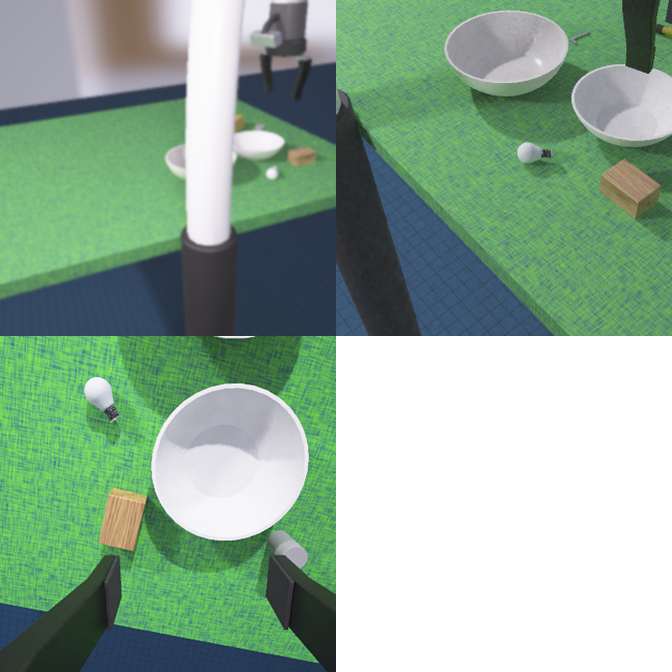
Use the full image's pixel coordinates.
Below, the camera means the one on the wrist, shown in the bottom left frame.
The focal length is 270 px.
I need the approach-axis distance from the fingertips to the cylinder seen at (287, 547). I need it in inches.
4.4 in or so.
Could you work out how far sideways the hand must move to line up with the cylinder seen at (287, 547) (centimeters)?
From here, 9.4 cm to the right.
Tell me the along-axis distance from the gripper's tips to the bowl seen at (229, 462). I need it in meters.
0.141 m from the fingertips.
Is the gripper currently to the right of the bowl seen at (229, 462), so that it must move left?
nope
